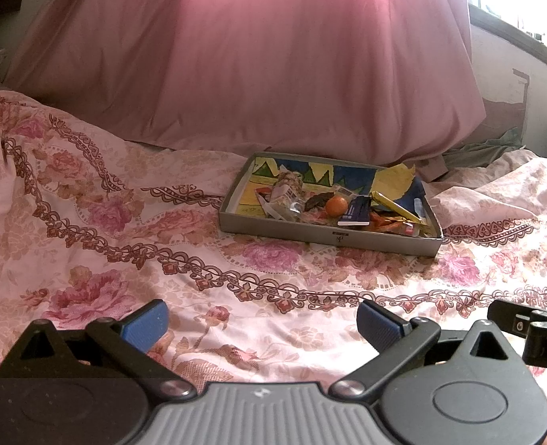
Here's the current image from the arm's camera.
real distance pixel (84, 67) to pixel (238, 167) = 61.3 centimetres
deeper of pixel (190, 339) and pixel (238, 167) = Pixel (238, 167)
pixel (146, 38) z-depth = 70.1 centimetres
